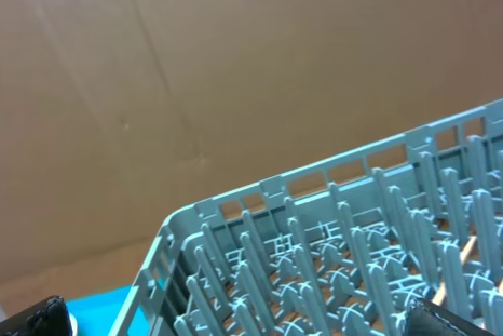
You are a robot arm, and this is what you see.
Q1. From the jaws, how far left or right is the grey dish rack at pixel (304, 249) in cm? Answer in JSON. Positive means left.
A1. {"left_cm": -7.3}

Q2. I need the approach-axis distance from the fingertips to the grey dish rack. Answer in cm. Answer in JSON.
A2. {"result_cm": 24.2}

